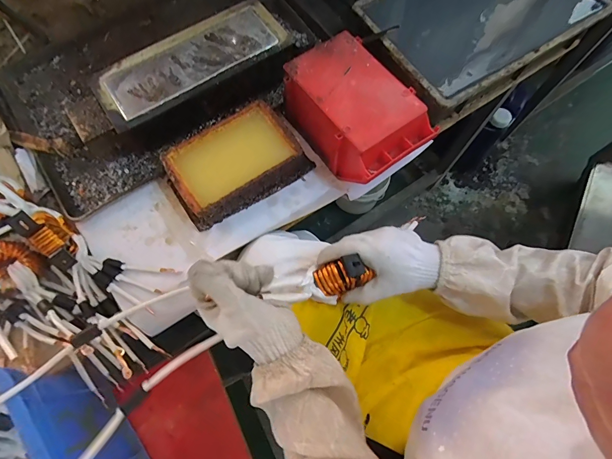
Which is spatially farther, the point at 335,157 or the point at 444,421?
the point at 335,157

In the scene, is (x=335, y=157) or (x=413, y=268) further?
(x=335, y=157)

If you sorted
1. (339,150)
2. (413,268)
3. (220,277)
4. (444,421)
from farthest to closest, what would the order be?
(339,150), (413,268), (220,277), (444,421)

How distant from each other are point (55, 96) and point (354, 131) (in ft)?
1.973

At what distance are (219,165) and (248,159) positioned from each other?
2.03 inches

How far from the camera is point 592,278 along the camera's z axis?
37.2 centimetres

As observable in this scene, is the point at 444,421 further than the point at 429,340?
No

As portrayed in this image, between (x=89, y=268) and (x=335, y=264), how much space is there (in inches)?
15.48

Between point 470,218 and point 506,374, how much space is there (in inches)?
50.51

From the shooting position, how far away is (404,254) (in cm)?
40.0

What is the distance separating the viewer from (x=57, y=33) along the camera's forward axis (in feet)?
2.417

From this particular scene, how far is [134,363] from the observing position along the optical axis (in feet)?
1.750

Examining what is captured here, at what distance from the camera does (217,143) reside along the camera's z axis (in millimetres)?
570

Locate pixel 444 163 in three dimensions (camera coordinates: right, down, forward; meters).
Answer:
(0.565, -0.271, 1.382)

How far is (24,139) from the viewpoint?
1.963 feet

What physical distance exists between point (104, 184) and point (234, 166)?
0.237 metres

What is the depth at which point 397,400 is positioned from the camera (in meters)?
0.413

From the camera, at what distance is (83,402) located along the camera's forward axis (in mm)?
487

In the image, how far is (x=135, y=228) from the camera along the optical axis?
0.576 metres

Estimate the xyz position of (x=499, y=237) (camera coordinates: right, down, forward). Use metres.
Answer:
(0.811, 0.033, 1.421)

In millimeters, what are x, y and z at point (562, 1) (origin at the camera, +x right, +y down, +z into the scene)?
(631, -561, 832)

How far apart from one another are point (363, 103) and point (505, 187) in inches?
48.28

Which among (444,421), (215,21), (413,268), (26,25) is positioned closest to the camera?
(444,421)
